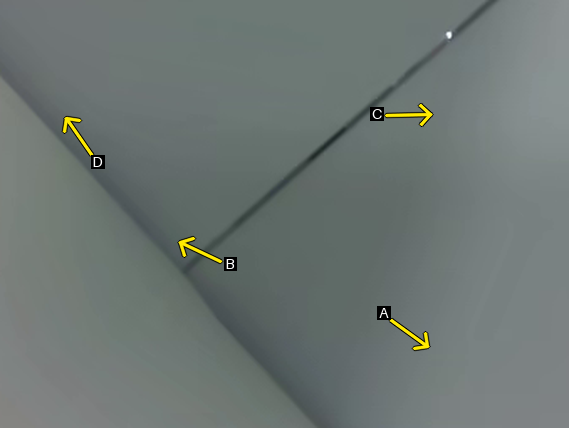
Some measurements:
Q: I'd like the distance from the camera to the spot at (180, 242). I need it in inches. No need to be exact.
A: It's roughly 34 inches from the lens.
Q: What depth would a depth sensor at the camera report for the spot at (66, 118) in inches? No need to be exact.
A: Roughly 33 inches.
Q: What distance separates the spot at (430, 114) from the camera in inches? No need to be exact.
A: That's 34 inches.
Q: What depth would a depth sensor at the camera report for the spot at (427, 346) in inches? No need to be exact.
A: About 36 inches.
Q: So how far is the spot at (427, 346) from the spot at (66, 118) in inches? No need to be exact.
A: The distance is about 15 inches.
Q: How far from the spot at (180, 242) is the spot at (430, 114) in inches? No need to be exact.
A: Somewhere around 9 inches.
